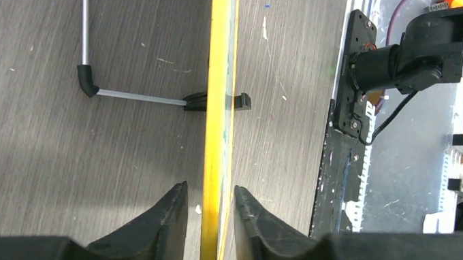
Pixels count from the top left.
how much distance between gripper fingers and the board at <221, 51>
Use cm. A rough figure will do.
7
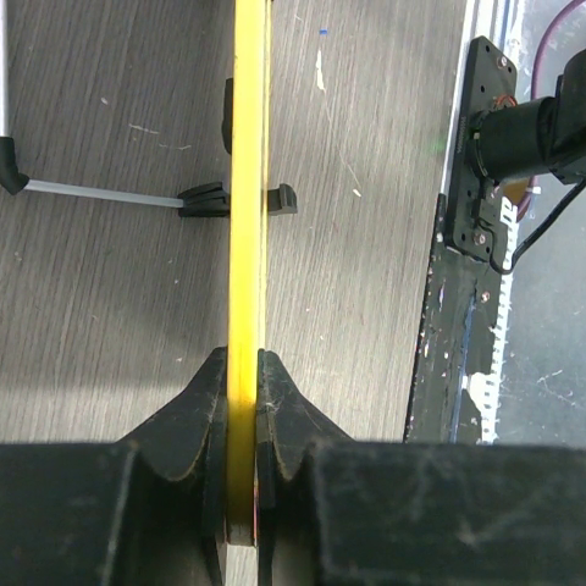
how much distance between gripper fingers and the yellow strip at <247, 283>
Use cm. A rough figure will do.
5
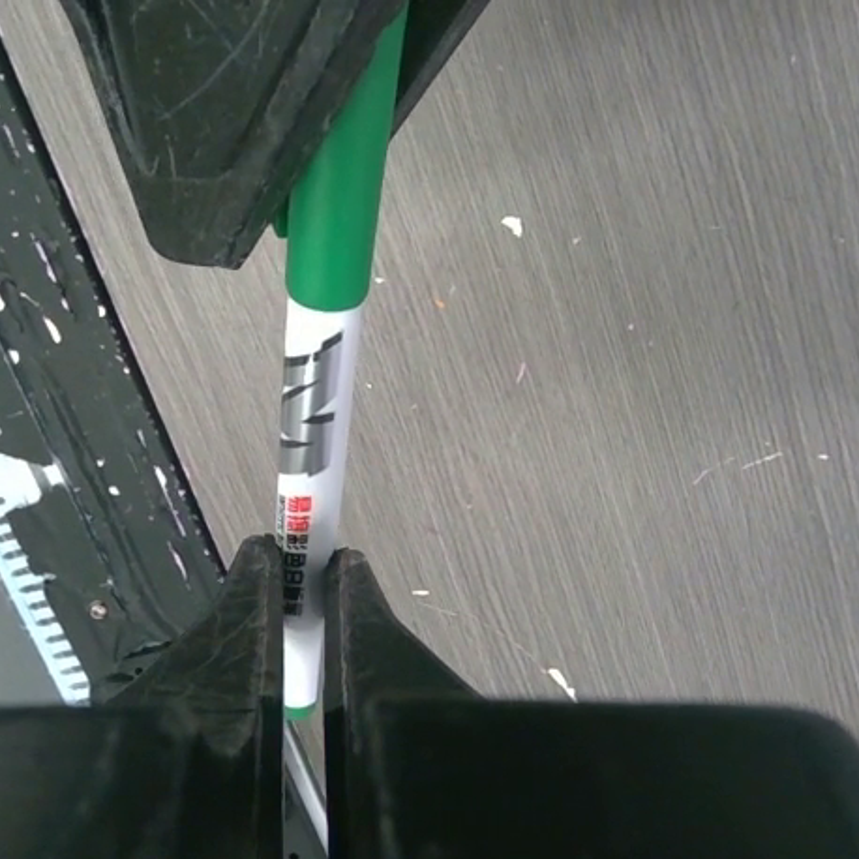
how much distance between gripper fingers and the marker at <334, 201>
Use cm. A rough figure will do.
7
